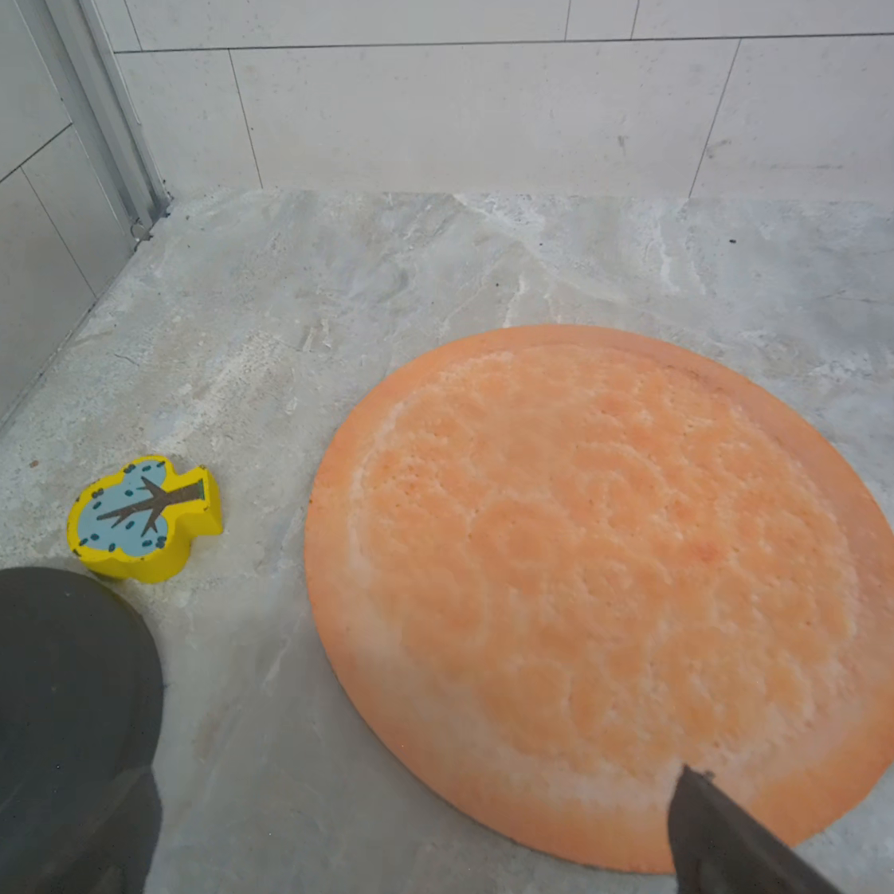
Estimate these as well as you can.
Does the small yellow badge at 140,522 lie closer than 9 centimetres to the tips of the claw? (Y/N)
N
